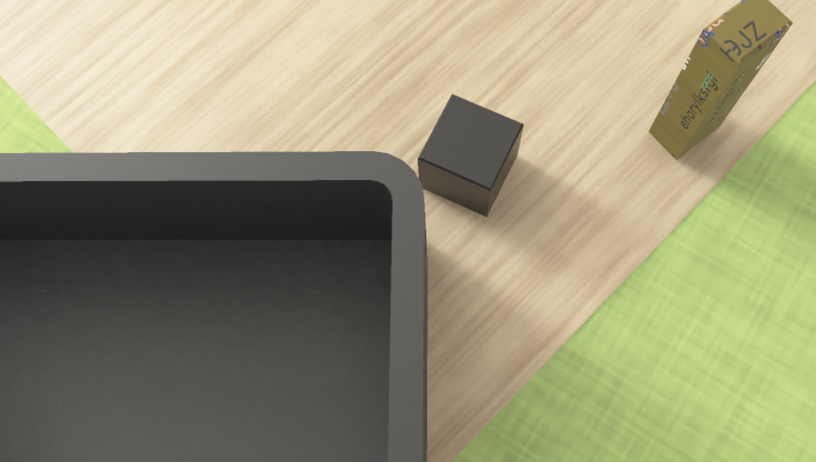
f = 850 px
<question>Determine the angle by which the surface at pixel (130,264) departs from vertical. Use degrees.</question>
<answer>90</answer>
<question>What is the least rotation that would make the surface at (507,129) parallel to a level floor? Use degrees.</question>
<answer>0</answer>
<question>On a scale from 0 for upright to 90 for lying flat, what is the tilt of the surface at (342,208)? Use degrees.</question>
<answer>0</answer>
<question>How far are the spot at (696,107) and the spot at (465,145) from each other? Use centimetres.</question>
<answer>7</answer>
